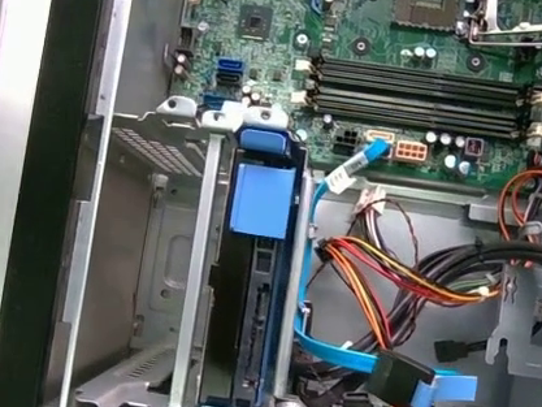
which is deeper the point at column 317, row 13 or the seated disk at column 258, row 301 the point at column 317, row 13
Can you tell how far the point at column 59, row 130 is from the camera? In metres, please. approximately 0.184 metres
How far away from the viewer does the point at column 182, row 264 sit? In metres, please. approximately 0.348 metres
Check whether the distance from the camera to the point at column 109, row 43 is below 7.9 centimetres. no
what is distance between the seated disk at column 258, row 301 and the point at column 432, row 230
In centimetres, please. approximately 18.5 centimetres
